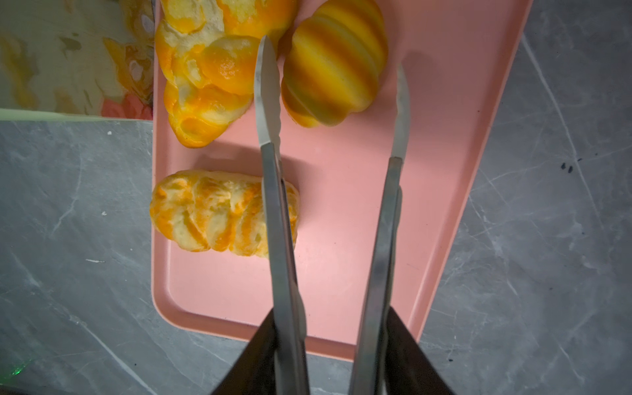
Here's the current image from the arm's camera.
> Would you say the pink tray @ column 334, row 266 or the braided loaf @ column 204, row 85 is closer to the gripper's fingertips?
The pink tray
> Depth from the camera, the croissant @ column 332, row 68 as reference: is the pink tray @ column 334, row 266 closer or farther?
Farther
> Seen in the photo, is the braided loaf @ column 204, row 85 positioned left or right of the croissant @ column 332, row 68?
Left
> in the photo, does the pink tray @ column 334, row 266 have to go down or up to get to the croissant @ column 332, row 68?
Up
